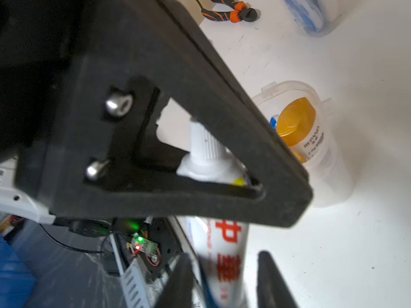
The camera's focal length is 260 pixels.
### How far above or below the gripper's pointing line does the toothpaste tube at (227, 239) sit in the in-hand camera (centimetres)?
up by 0.8 cm

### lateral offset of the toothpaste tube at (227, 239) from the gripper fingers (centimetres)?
right by 0.2 cm

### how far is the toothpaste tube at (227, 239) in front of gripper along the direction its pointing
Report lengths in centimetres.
0.5 cm

